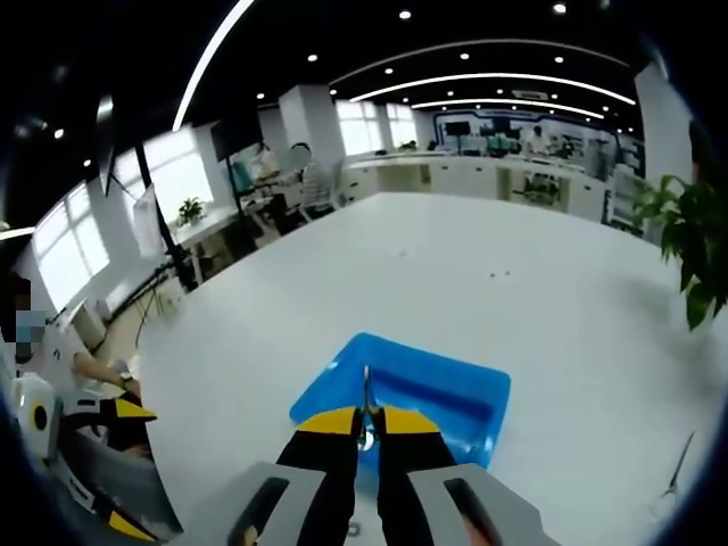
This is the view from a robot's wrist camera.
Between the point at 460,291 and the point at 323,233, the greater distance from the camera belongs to the point at 323,233.
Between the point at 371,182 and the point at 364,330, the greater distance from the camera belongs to the point at 371,182.
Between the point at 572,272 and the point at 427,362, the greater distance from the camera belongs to the point at 572,272.
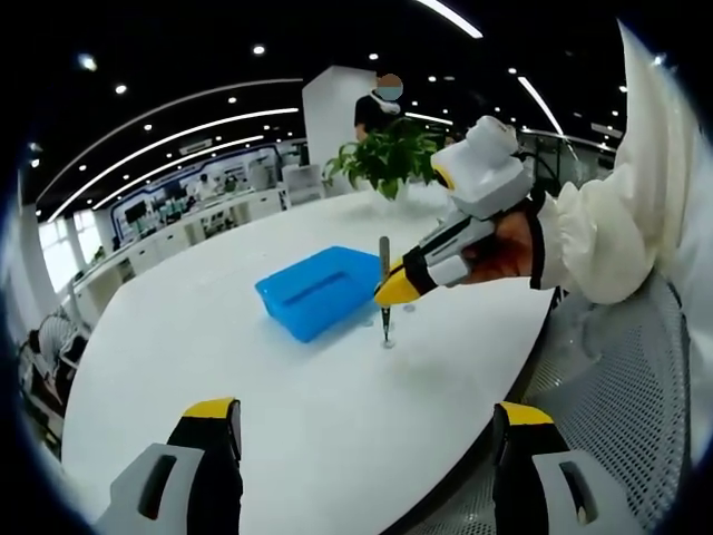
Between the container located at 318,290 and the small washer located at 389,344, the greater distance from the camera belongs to the container.
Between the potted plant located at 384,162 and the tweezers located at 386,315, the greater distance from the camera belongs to the potted plant.
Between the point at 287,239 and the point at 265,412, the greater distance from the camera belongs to the point at 287,239.
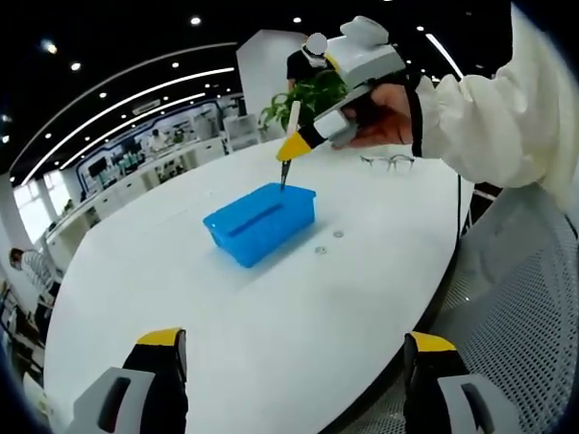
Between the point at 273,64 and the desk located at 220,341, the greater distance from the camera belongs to the point at 273,64.
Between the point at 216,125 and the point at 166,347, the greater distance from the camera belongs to the point at 216,125.
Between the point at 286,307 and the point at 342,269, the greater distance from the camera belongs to the point at 342,269.
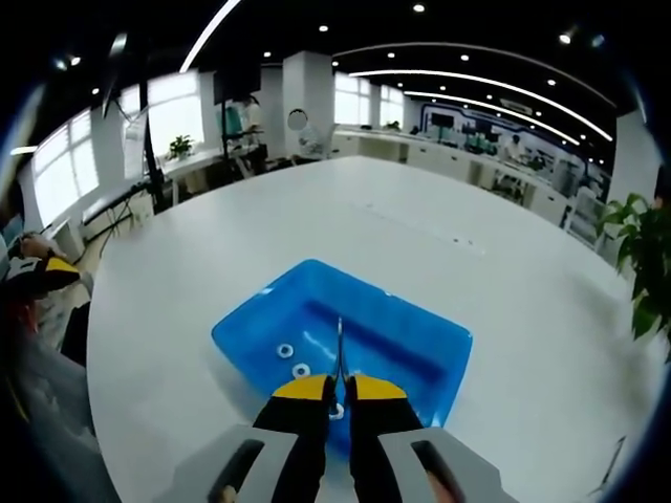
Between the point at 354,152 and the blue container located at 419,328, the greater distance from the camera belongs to the point at 354,152.
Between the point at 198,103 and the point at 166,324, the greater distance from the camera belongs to the point at 198,103.
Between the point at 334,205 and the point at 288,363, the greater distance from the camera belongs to the point at 334,205.
